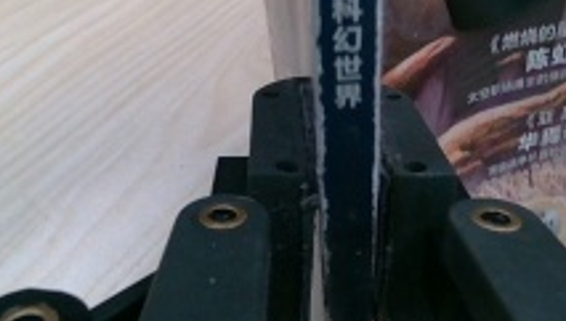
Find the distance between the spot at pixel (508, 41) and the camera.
18.4 cm
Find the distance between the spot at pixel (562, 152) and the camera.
22.3 cm
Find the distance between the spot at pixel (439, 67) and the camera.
17.9 cm
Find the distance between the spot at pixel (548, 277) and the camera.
6.5 cm
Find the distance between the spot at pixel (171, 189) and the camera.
27.7 cm
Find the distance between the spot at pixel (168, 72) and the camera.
32.5 cm
